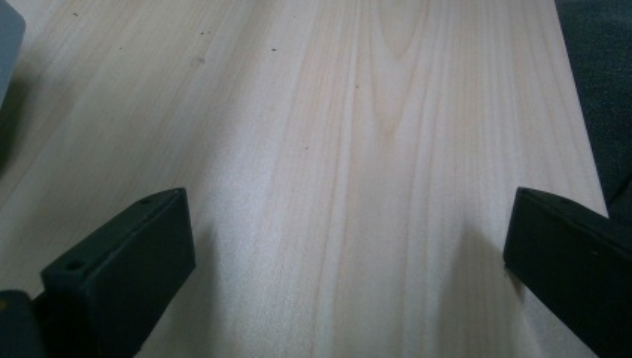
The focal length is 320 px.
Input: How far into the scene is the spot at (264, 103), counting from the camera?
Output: 4.9 inches
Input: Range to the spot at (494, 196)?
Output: 4.2 inches
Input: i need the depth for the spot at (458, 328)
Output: 3.5 inches
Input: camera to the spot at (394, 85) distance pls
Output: 5.1 inches
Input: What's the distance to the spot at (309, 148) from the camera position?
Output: 4.5 inches
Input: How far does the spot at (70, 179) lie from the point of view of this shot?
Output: 4.3 inches
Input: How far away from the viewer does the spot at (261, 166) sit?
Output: 4.4 inches
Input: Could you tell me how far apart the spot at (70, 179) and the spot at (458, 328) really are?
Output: 5.2 inches
